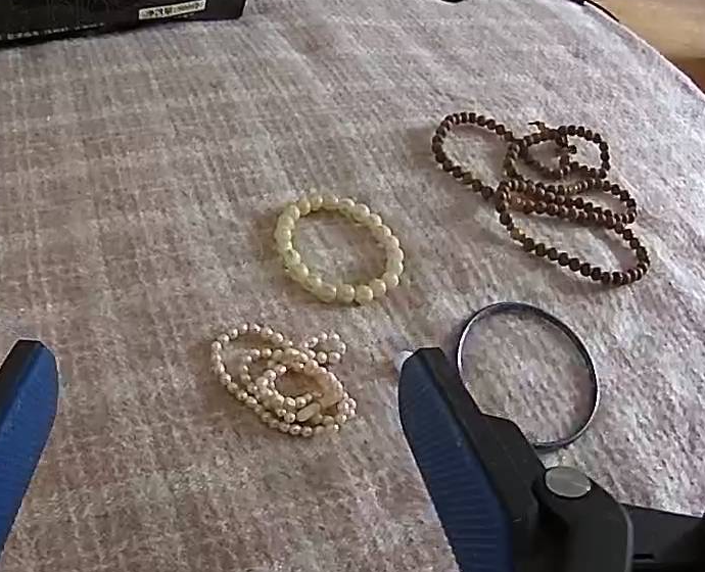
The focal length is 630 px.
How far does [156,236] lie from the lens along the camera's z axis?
257mm

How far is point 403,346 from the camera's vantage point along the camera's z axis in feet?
0.83

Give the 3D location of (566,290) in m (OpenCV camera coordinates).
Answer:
(0.104, 0.005, 0.294)

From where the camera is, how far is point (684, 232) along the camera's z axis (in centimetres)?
34.9

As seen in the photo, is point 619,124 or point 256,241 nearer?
point 256,241

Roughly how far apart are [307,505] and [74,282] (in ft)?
0.41

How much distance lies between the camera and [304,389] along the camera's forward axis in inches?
9.02

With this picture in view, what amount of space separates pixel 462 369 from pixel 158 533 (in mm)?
132

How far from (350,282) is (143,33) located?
0.22 metres

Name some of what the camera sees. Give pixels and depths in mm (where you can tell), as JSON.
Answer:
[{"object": "thin blue bangle", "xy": [526, 376]}, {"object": "coiled pearl strand", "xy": [283, 384]}, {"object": "checked blanket", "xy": [119, 181], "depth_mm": 272}, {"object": "cream bead bracelet", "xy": [339, 246]}, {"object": "long brown bead necklace", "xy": [539, 194]}]

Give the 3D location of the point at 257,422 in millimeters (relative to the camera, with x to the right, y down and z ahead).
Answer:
(-32, 48, 218)

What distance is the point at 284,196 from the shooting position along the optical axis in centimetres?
29.3

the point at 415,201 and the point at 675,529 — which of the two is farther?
the point at 415,201

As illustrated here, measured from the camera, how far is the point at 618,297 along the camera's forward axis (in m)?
0.30

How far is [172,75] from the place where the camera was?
0.33 meters

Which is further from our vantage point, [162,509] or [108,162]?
[108,162]

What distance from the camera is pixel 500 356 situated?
26.1 cm

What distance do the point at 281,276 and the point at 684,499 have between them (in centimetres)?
20.4
